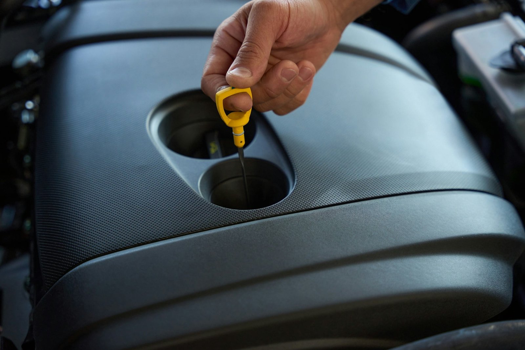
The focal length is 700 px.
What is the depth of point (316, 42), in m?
0.680
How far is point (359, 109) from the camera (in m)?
0.632
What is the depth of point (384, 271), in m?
0.512
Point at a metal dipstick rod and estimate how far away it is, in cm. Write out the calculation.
Pixel: (236, 126)
Edge pixels: (229, 88), (249, 207)
Size in the image = √((249 - 229)² + (207 - 88)²) = 121 px
Physical size ≈ 9.5 cm
Depth = focal length × physical size / size in the image = 700 × 9.5 / 121 = 55.0 cm
